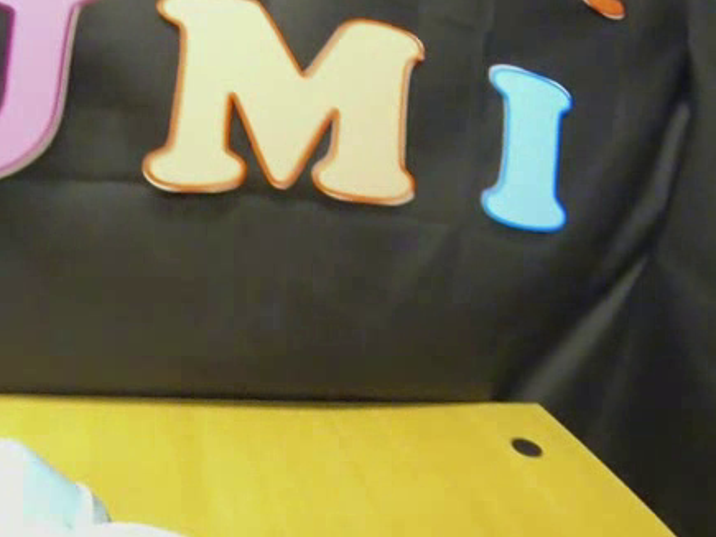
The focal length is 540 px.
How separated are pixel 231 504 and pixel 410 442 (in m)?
0.300

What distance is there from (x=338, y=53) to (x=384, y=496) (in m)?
0.607

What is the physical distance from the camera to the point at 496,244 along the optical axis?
0.776 metres

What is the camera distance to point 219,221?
61.1 cm

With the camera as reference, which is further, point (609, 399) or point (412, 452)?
point (609, 399)

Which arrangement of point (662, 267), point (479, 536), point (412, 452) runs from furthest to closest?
point (662, 267), point (412, 452), point (479, 536)

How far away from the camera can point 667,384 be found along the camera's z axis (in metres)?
0.830

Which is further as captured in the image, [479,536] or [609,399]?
[609,399]

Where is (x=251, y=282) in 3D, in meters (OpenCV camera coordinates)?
(-0.132, 0.019, 0.650)

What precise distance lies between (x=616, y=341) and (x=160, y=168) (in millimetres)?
837

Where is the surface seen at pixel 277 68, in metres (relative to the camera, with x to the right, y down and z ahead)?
(-0.077, -0.273, 0.581)

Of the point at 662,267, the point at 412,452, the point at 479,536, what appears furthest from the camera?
the point at 662,267

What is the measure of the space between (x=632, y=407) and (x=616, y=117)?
0.591m

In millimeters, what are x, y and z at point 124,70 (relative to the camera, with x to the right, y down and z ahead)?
(-235, -270, 517)

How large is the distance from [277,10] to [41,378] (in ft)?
1.997

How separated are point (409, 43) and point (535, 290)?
0.461 meters

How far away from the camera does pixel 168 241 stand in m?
0.596

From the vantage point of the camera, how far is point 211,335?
0.653m

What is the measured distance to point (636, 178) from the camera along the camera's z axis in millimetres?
857

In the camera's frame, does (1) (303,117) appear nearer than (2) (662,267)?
Yes

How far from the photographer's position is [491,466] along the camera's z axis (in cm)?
68.9

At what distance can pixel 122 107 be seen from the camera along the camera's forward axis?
530mm

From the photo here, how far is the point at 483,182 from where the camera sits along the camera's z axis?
0.738 metres
